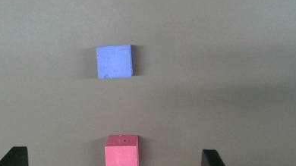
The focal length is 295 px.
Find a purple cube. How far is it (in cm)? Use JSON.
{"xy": [114, 61], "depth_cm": 53.3}
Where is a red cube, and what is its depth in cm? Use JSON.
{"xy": [121, 156], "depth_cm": 54.8}
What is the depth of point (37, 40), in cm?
59.9
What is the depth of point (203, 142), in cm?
60.0
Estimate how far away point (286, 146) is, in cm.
59.3
